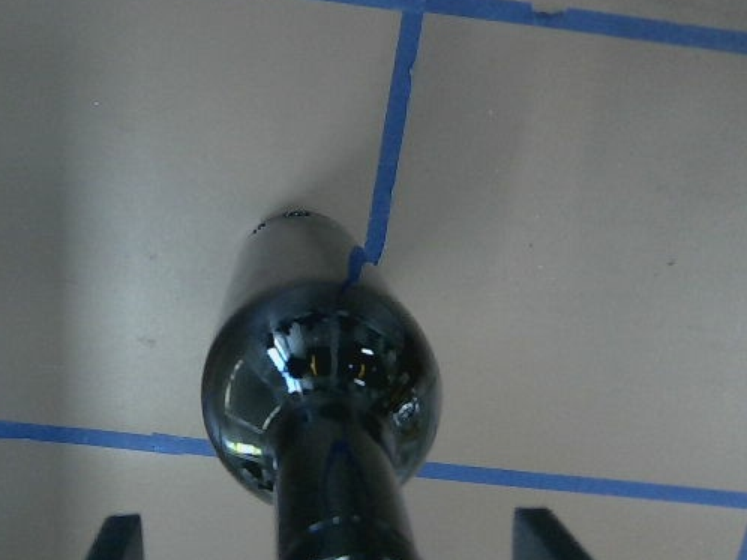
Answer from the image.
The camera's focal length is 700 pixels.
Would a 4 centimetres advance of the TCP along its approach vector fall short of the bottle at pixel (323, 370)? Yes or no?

no

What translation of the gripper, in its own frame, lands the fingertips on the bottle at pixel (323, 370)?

0.1 centimetres right; 3.1 centimetres up; 2.7 centimetres forward

